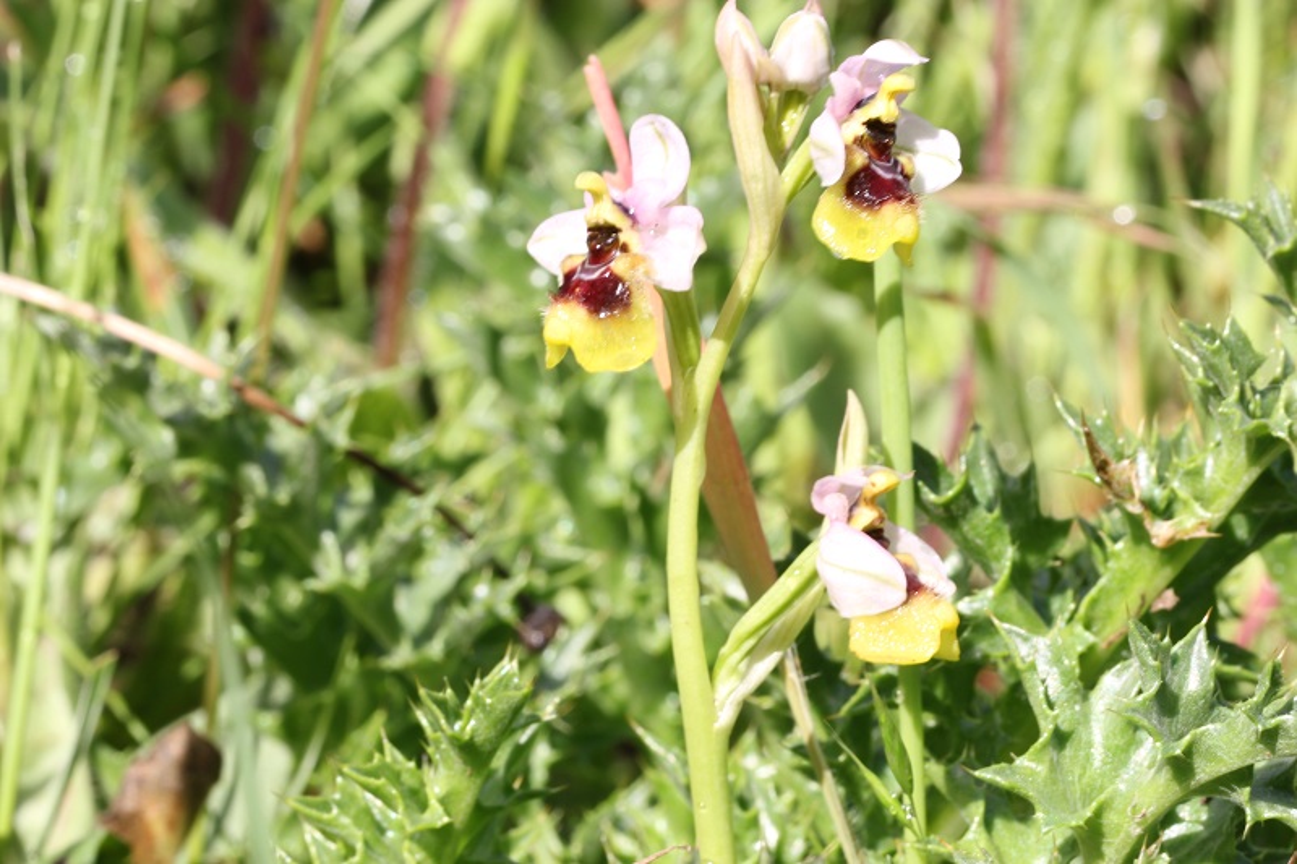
What is the direct line distance between the green stem at (688, 526) and point (639, 718)?
(A) 18 cm (B) 12 cm
(B)

distance camera the orchid flower at (621, 253)
(A) 14 cm (B) 26 cm
(B)

Which lies at a shorter distance from the camera: the flower stalk at (903, 493) or point (639, 718)?
(A) point (639, 718) (B) the flower stalk at (903, 493)
(B)

At what distance from the camera does the green stem at (688, 526) appear?
(A) 144 cm (B) 26 cm (C) 46 cm (D) 82 cm
(B)

Say which is nearer to the lens: point (634, 671) or point (864, 563).
(A) point (634, 671) (B) point (864, 563)
(B)

Estimate the true distance between the orchid inflorescence at (882, 573) and point (634, 671).
(A) 19 cm (B) 13 cm
(B)

Along the viewing direction, how far away is the orchid inflorescence at (882, 573)?
(A) 9 cm (B) 15 cm (C) 26 cm
(C)

